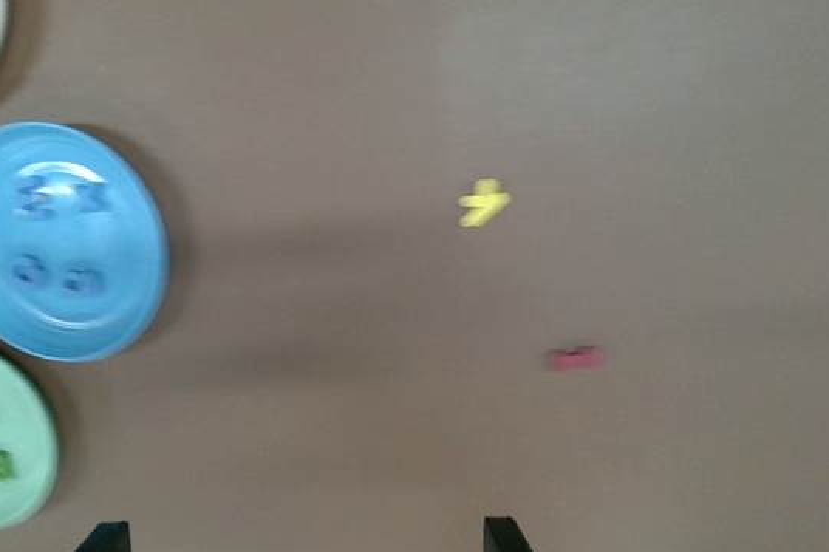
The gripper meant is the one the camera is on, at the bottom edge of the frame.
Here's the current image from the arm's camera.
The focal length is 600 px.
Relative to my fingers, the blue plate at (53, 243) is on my left.
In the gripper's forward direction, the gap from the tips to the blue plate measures 359mm.
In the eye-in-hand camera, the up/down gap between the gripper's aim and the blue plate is 77mm up.
